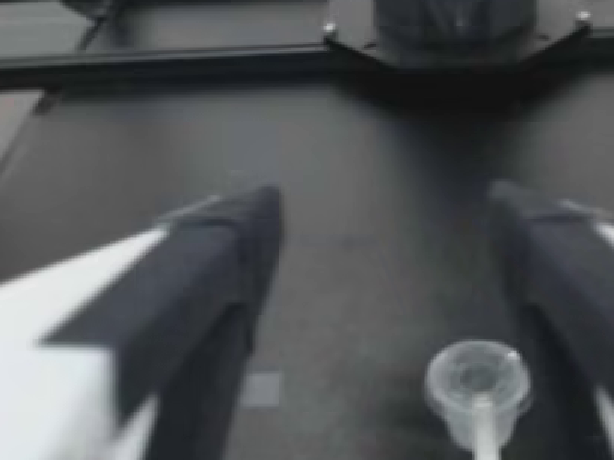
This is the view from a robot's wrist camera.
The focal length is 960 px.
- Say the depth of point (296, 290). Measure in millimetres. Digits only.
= 522
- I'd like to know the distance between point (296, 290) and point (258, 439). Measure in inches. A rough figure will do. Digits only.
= 4
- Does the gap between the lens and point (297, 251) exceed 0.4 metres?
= yes
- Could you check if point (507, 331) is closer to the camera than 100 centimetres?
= yes
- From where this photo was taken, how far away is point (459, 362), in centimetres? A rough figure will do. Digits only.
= 44
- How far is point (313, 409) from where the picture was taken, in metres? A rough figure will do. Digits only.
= 0.45
